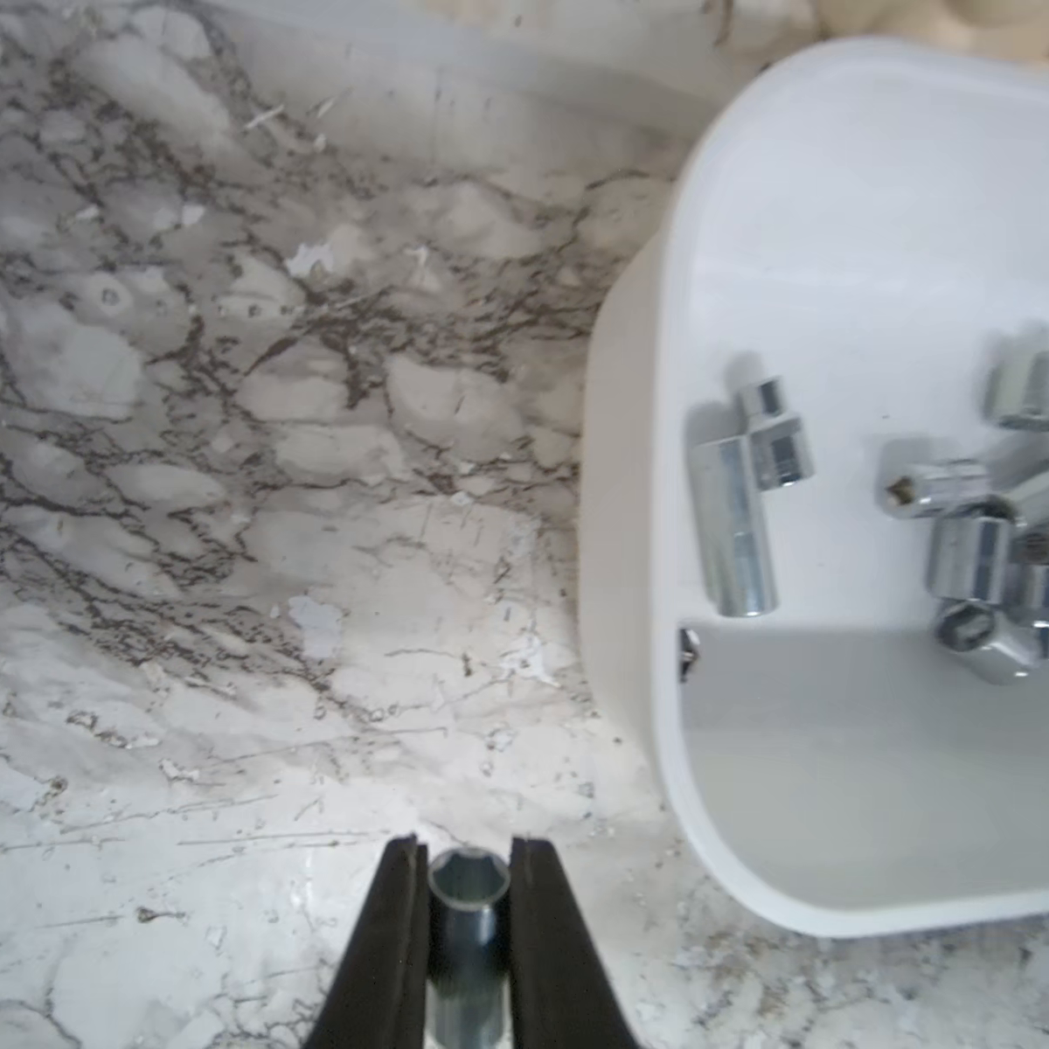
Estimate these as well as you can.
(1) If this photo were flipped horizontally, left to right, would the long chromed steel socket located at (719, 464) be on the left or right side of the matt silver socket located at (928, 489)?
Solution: Right
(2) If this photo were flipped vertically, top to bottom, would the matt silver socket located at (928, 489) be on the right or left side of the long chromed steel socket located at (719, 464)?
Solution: Right
